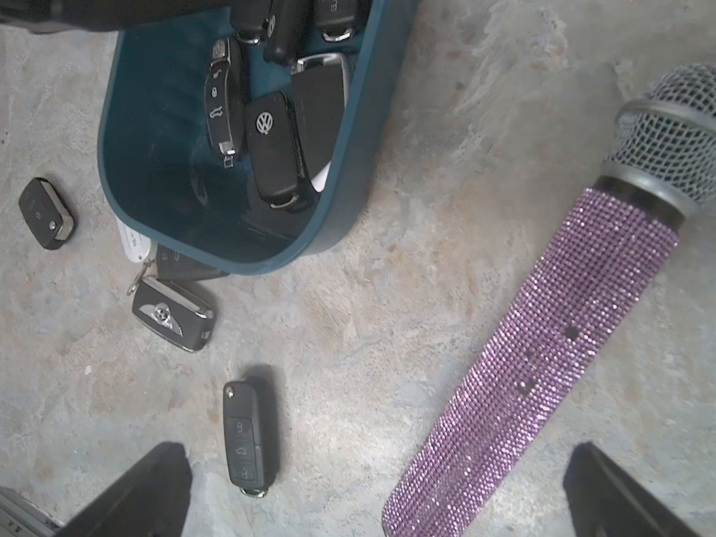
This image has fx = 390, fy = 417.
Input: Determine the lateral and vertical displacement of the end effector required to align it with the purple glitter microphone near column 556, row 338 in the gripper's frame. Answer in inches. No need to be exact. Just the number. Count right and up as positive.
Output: [3, -1]
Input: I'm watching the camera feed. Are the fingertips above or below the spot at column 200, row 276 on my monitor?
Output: below
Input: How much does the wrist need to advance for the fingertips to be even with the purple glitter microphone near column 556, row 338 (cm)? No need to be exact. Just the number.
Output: 7
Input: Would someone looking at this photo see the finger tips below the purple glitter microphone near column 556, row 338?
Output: yes
